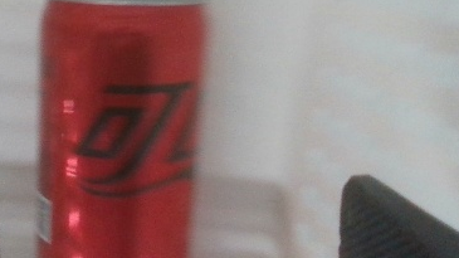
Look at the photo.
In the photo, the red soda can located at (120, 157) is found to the left of the gripper.
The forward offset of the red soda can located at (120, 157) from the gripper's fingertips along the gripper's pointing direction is 0.057 meters.
